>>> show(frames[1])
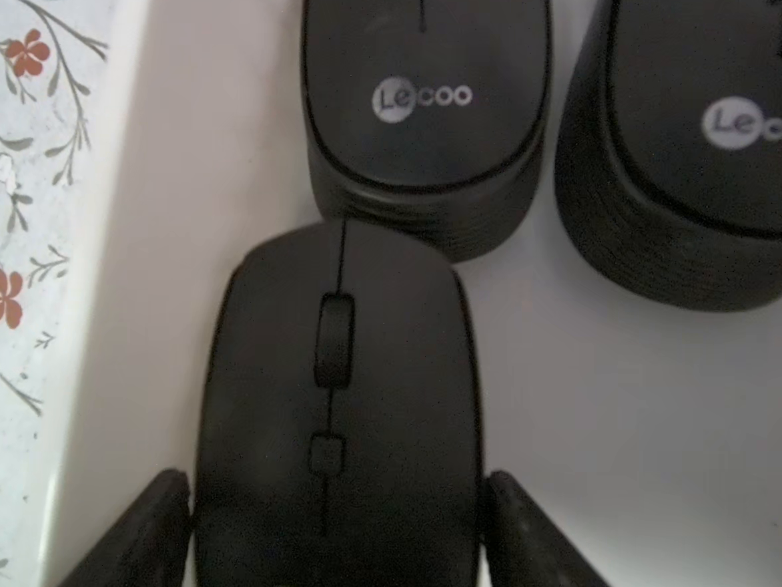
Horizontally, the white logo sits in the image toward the right.
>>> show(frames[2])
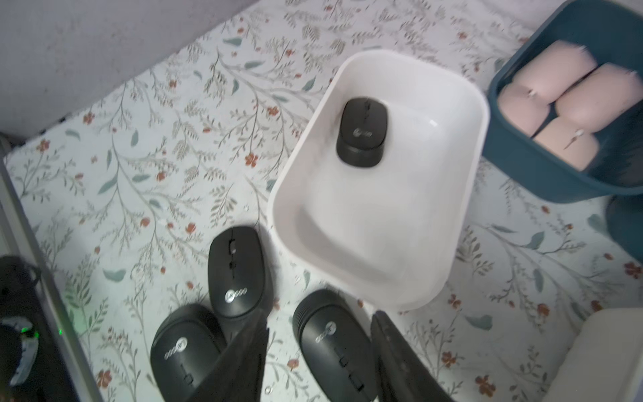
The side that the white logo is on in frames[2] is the left.
